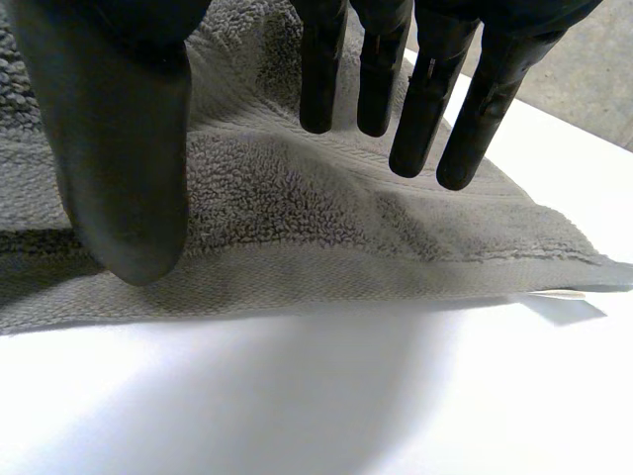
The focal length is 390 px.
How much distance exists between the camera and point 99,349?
0.635 feet

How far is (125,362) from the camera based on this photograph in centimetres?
19.2

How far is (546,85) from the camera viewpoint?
0.649 meters

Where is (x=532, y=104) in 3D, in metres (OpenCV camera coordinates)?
(0.380, -0.225, 0.669)

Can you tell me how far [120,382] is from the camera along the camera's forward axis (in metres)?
0.186

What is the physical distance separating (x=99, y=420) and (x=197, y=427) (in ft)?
0.143

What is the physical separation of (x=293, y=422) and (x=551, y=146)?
0.489m

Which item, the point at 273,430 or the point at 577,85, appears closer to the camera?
the point at 273,430

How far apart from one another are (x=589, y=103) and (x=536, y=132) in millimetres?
168

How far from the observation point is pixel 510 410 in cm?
21.2

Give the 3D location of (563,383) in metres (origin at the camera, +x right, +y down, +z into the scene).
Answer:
(0.149, 0.089, 0.229)

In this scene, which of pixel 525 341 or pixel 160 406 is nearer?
pixel 160 406

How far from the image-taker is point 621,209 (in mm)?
415

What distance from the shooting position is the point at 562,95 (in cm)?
63.4

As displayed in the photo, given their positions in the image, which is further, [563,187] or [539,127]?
[539,127]

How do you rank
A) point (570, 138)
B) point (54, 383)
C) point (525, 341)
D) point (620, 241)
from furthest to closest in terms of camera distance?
point (570, 138) > point (620, 241) > point (525, 341) > point (54, 383)

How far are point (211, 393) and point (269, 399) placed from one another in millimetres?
29

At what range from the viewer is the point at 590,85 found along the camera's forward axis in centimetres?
60.3

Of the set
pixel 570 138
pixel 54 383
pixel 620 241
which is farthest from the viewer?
pixel 570 138

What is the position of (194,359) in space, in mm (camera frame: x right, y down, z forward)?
(-61, 64, 199)

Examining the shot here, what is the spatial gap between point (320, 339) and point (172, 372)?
0.261ft

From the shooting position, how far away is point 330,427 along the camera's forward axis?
0.625ft

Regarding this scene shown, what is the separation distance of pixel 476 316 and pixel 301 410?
13.0 centimetres
